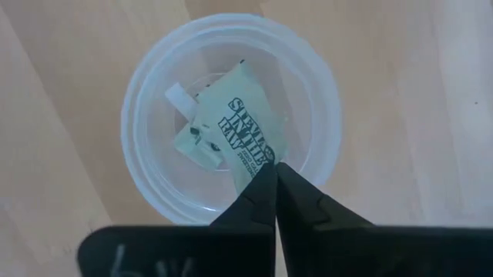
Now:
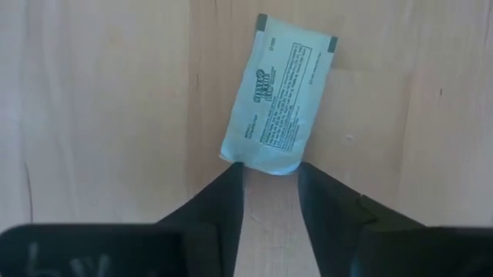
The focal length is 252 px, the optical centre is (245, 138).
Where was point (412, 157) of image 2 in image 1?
out of view
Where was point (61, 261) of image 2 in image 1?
on the gripper
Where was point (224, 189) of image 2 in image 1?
on the gripper
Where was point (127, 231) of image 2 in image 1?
on the gripper
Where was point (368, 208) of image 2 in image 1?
on the gripper
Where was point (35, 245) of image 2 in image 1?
on the gripper
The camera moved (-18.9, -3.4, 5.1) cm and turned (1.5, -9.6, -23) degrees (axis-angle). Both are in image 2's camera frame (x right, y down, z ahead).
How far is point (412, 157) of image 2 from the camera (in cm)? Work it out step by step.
In image 1: out of view, so can't triangulate
Depth by eye ≈ 10.8 cm
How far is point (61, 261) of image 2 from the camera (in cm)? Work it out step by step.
In image 1: it moves with the camera, so can't triangulate
Depth by eye ≈ 3.5 cm
